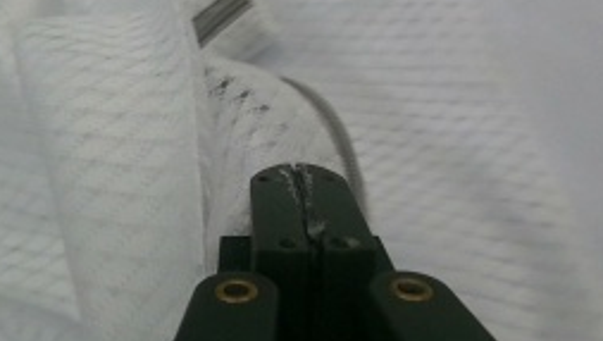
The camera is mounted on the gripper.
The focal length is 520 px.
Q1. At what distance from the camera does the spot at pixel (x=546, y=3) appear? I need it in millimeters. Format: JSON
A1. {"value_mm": 188}

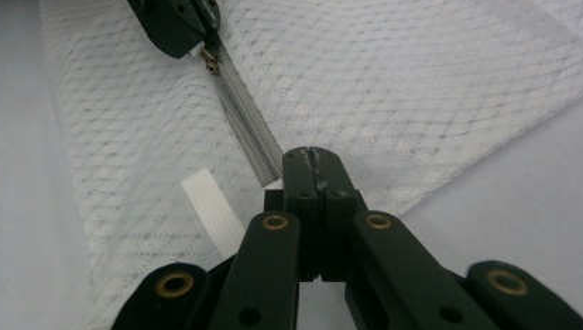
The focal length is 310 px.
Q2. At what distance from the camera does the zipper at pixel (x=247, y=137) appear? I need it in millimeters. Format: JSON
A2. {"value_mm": 115}

